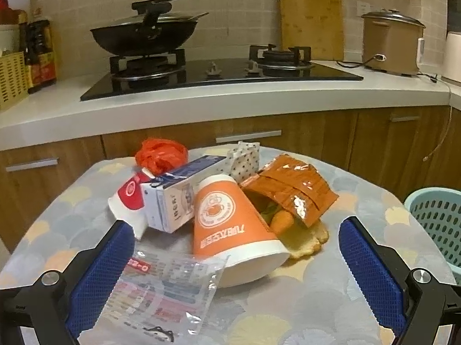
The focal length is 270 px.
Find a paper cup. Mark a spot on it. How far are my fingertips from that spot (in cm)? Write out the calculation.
Where the fingertips would meet: at (237, 218), depth: about 13.1 cm
Paper cup: at (231, 230), depth: about 24.9 cm
Forward = object depth - fingertip depth = 24.9 - 13.1 = 11.8 cm
Right of the fingertips: about -0.6 cm
Down from the fingertips: about 4.4 cm
Distance = sqrt(forward^2 + right^2 + down^2) = sqrt(11.8^2 + (-0.6)^2 + 4.4^2) = 12.6 cm
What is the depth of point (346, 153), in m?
0.67
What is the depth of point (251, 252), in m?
0.23
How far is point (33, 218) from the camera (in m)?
0.48
